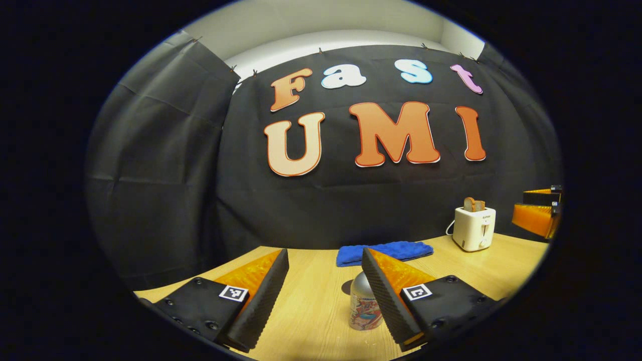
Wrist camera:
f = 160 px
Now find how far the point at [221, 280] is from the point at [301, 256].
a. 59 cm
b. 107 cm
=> a
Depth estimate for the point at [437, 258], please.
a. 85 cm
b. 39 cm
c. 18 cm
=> b
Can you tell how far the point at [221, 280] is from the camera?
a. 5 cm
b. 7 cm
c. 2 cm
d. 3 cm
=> b
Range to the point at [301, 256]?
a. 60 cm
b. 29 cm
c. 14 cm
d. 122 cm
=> a
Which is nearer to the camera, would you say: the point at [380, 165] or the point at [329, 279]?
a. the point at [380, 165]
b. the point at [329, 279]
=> b
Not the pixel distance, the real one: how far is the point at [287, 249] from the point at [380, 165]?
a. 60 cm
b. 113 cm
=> a
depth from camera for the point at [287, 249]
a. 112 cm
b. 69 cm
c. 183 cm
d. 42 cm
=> b
